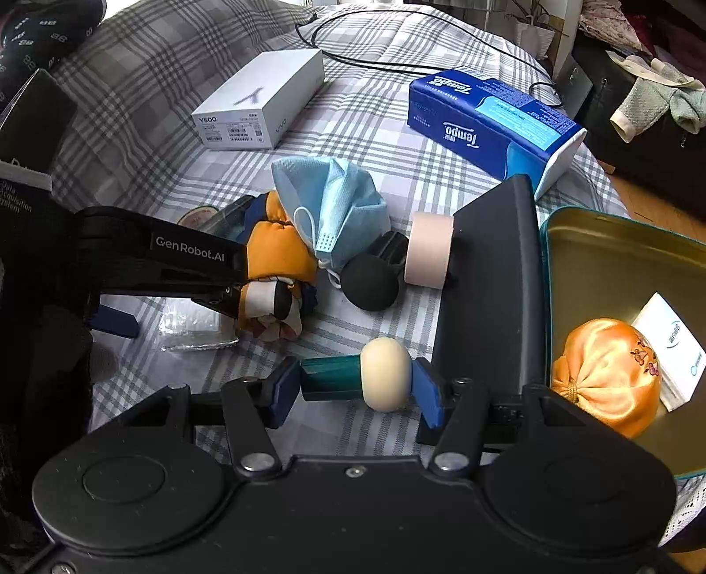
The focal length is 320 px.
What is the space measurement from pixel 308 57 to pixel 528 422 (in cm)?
43.2

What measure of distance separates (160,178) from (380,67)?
0.344 meters

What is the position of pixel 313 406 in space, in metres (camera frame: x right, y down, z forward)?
(-0.025, 0.070, 0.184)

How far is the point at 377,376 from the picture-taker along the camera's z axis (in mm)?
121

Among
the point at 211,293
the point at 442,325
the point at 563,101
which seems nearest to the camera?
the point at 211,293

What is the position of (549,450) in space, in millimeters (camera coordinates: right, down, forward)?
(40, 34, 54)

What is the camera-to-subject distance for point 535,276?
149 mm

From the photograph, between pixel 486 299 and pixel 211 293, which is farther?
pixel 486 299

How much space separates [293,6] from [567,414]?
774 mm

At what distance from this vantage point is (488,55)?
0.447 metres

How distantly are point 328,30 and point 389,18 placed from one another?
12.0 centimetres

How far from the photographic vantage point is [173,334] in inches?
7.47

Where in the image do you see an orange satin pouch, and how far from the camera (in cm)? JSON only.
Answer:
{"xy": [605, 375], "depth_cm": 13.9}

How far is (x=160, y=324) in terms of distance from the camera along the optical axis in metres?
0.191

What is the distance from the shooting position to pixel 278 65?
33.0 cm

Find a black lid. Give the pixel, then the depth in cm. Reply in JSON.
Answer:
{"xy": [490, 287], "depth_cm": 17.0}

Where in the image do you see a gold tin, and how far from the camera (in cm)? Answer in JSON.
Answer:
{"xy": [618, 252], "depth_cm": 22.1}

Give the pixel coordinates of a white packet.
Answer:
(671, 349)

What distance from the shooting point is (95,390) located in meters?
0.191

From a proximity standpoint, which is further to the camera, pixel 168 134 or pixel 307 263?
pixel 168 134

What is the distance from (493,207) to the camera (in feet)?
0.641

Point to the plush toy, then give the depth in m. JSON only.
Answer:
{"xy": [278, 247], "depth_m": 0.194}
